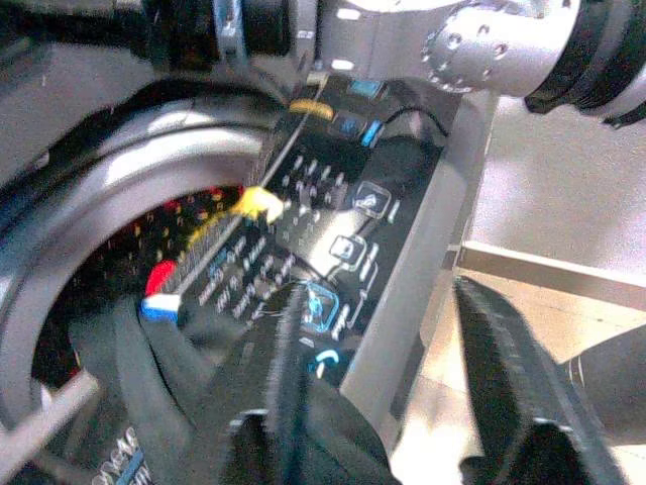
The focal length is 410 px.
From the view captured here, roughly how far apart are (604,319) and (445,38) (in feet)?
4.117

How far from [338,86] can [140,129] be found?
0.943ft

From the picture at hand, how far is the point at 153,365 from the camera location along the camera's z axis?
14.4 centimetres

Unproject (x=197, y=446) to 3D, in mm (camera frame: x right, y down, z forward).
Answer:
(-20, 31, 62)

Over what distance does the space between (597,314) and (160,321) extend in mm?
1320

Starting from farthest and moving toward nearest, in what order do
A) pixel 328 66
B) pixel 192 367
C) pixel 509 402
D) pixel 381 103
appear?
pixel 381 103
pixel 328 66
pixel 192 367
pixel 509 402

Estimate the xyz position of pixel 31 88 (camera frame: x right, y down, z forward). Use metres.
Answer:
(-0.255, -0.131, 0.348)

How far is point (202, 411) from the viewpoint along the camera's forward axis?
0.067 m

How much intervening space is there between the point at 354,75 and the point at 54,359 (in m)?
0.465

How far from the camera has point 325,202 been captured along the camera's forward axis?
0.207 m

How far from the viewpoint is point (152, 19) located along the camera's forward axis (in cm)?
16.9

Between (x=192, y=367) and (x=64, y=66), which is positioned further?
(x=64, y=66)

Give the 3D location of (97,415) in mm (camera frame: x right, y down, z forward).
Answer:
(-85, 64, 149)

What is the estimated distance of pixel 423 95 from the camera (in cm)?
26.0

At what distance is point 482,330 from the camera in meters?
0.087

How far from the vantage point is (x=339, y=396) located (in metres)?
0.118

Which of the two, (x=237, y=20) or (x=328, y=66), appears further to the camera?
(x=328, y=66)

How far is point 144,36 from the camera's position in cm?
17.5

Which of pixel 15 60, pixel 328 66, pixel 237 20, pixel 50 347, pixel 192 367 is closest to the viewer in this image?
pixel 192 367

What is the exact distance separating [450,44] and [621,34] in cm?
7.2

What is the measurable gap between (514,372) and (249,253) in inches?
5.41

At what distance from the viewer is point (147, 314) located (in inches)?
6.22

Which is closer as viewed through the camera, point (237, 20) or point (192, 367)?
point (192, 367)
